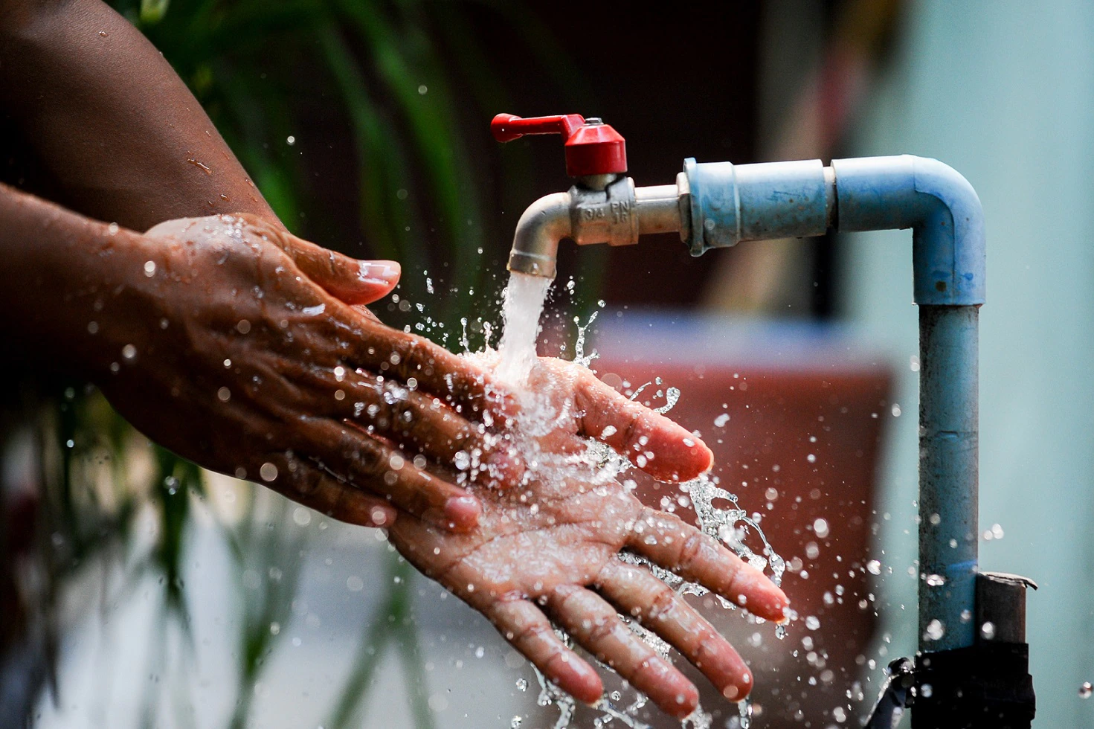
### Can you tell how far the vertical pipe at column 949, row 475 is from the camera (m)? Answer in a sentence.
The distance from the camera to the vertical pipe at column 949, row 475 is 0.503 m.

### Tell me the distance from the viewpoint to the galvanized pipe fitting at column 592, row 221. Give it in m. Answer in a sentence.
In this image, the depth of the galvanized pipe fitting at column 592, row 221 is roughly 0.515 m.

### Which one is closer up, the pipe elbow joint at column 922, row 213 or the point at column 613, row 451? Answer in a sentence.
The pipe elbow joint at column 922, row 213 and the point at column 613, row 451 differ in depth, and the closer of them is the pipe elbow joint at column 922, row 213.

